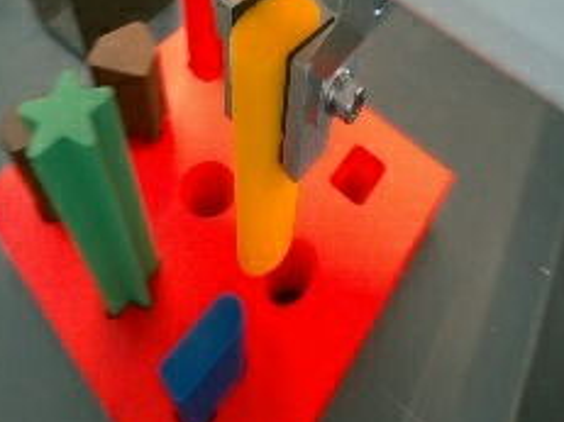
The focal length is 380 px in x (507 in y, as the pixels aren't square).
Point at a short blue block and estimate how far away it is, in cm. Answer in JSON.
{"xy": [203, 369], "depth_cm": 15.1}
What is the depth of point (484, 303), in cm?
27.2
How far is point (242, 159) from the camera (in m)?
0.14
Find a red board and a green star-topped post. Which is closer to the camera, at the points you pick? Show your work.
Red board: pixel (365, 208), depth ≈ 24.8 cm
Green star-topped post: pixel (76, 150), depth ≈ 13.8 cm
Compare the depths: 13.8 < 24.8
Closer to the camera: green star-topped post
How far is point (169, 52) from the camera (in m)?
0.32
